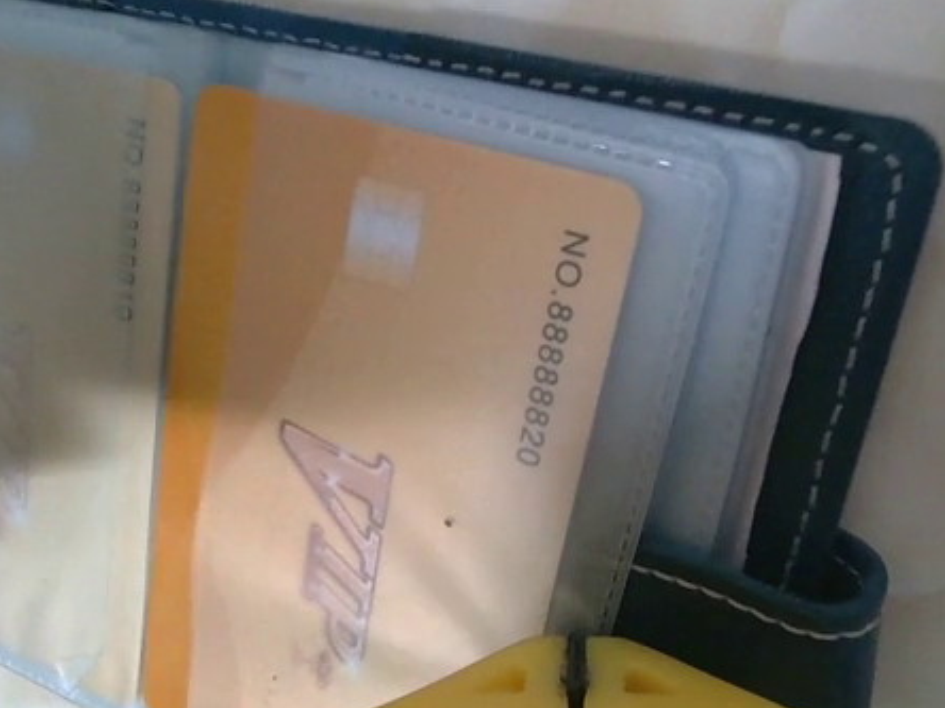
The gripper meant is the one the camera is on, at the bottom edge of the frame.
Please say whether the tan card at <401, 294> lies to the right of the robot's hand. no
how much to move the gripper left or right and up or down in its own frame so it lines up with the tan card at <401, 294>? left 19 millimetres; up 41 millimetres
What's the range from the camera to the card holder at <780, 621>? approx. 80 millimetres
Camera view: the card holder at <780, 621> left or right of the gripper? right
